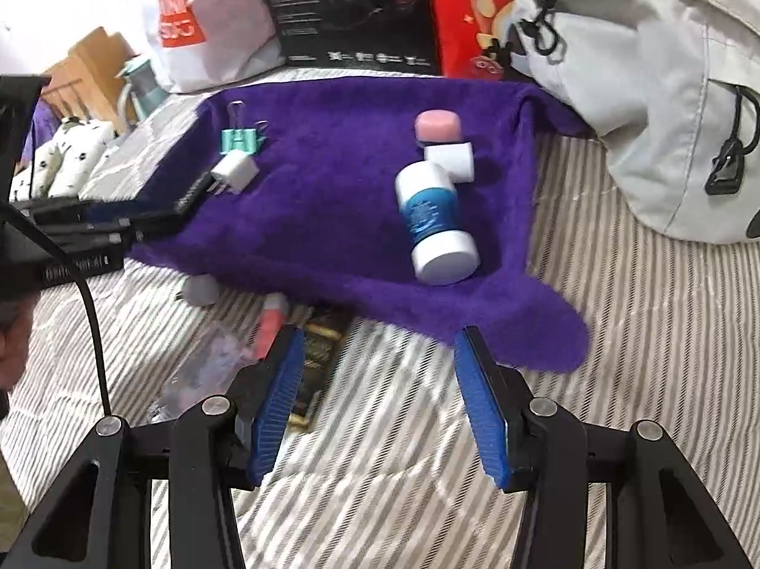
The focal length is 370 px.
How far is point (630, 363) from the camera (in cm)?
17.4
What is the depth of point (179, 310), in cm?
25.8
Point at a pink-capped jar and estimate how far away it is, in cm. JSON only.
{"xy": [438, 128], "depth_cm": 26.9}
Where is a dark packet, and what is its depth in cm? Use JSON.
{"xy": [321, 354], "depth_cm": 20.8}
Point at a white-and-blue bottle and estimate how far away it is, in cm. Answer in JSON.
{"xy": [433, 224], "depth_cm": 21.2}
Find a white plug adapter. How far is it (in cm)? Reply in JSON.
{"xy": [234, 173], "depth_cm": 30.0}
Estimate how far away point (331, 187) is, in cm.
29.5
